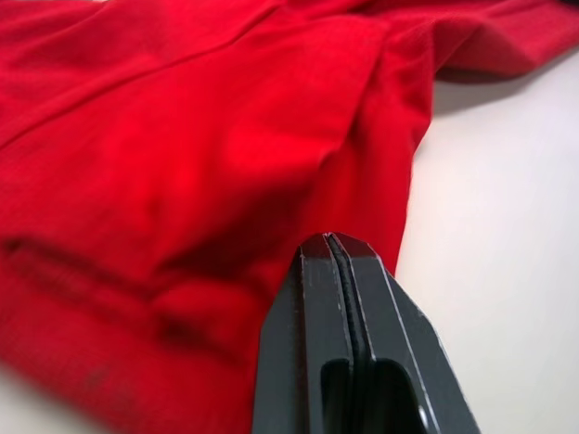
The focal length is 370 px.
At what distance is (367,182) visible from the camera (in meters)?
0.109

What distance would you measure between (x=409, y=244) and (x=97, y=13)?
16.0 centimetres

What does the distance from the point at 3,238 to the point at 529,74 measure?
20.8cm

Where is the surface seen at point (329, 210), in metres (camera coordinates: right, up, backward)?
(0.011, 0.002, -0.102)

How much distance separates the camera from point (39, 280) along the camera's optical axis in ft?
0.281

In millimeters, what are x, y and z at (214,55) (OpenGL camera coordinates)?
(-30, 64, -144)

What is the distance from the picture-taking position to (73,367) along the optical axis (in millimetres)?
75

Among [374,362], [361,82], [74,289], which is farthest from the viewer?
[361,82]

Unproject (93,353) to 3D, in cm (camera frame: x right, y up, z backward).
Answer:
(-4.2, -2.9, -7.8)

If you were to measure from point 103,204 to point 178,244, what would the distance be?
25 mm

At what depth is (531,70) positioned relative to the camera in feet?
0.527

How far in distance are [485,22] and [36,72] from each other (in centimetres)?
18.1

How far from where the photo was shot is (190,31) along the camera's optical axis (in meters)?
0.151

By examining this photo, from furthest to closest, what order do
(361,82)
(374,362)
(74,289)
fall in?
1. (361,82)
2. (74,289)
3. (374,362)

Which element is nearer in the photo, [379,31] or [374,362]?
[374,362]

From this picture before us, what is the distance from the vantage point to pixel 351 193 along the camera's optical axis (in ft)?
0.352

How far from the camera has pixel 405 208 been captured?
109mm

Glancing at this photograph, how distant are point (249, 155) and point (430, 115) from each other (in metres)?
0.078

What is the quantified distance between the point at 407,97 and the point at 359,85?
0.026m

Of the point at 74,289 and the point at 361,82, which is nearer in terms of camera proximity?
the point at 74,289

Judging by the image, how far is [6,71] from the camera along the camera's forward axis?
5.60 inches

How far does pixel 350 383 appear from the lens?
0.189 feet

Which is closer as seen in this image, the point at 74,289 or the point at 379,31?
the point at 74,289
